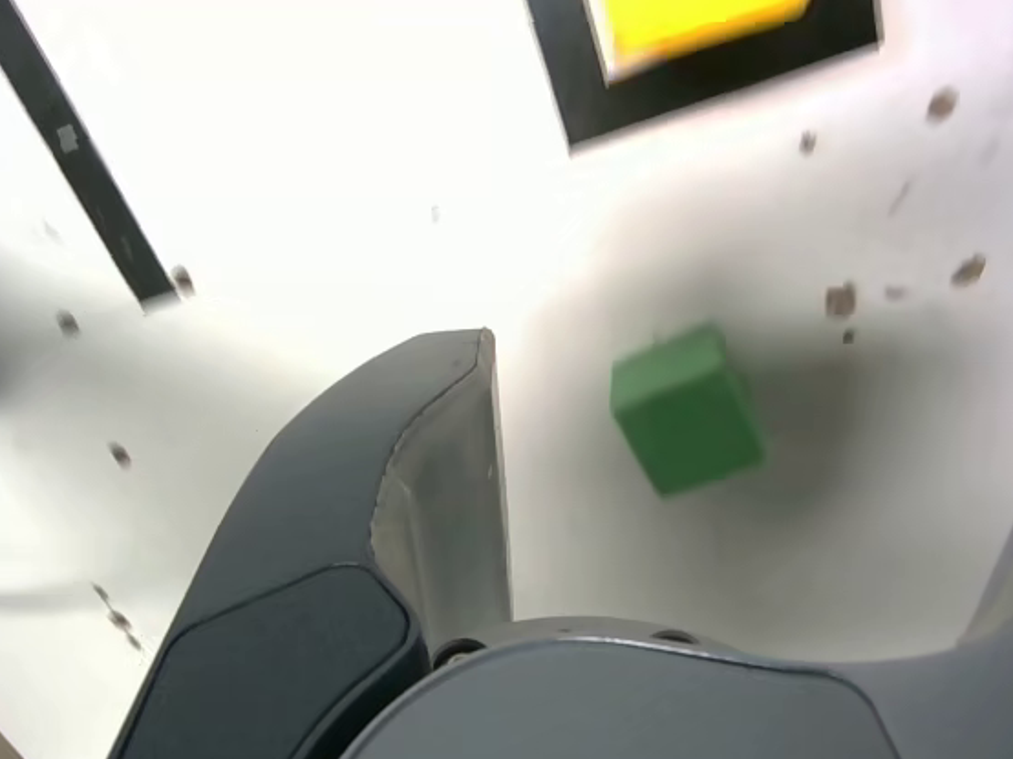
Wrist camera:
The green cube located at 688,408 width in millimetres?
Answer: Approximately 41 mm.
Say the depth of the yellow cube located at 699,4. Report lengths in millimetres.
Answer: It's 200 mm away.
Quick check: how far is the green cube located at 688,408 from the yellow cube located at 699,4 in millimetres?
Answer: Straight line: 120 mm.
